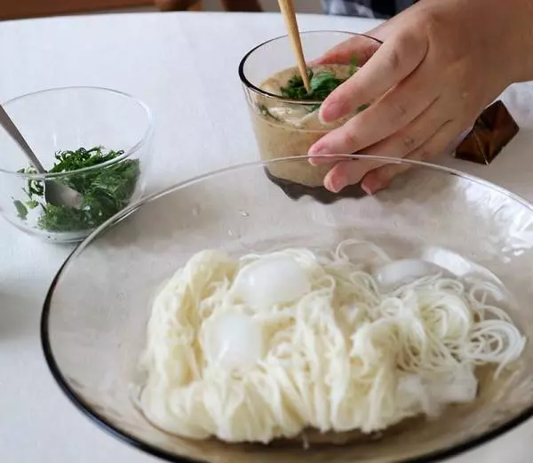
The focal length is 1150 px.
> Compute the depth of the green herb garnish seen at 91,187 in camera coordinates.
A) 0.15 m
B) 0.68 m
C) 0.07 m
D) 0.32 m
B
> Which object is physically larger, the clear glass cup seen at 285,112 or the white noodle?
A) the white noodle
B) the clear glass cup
A
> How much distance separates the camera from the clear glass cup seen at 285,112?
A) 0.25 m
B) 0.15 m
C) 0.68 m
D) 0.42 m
C
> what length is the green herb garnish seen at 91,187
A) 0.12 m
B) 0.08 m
B
